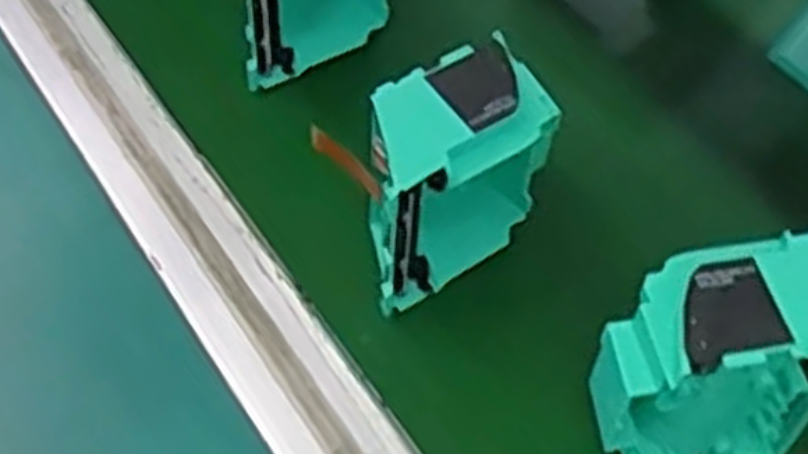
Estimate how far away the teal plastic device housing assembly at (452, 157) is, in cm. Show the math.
Opposite edges: (501, 34), (385, 314)
True size ≈ 10.7 cm
Apparent size = √((501 - 385)² + (314 - 34)²) = 303 px
Focal length ≈ 1110 px
Distance = focal length · true size / apparent size = 1110 · 10.7 / 303 = 39.2 cm
